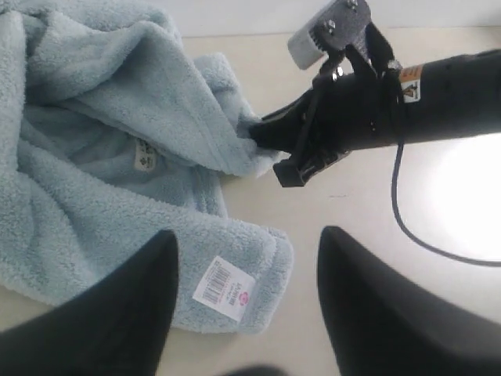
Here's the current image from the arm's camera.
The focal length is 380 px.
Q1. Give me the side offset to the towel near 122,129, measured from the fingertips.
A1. Left by 95mm.

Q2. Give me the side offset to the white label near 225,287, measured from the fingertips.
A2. Left by 17mm.

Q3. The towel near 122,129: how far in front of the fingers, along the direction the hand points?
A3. ~178mm.

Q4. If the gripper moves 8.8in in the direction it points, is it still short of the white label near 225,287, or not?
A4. No.

